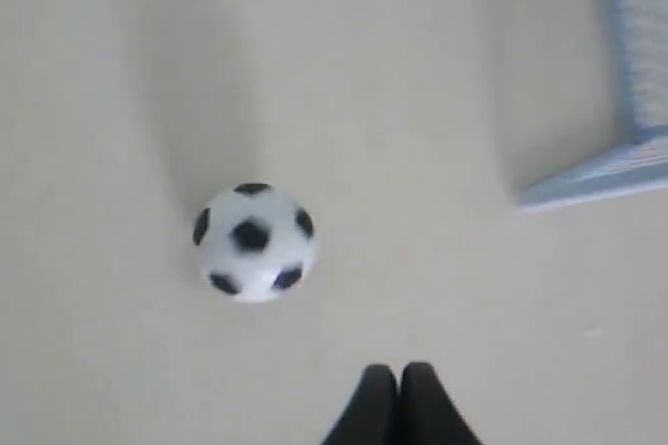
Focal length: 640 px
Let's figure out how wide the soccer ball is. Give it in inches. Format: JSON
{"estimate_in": 1.4}
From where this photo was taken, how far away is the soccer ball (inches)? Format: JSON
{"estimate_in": 7.5}
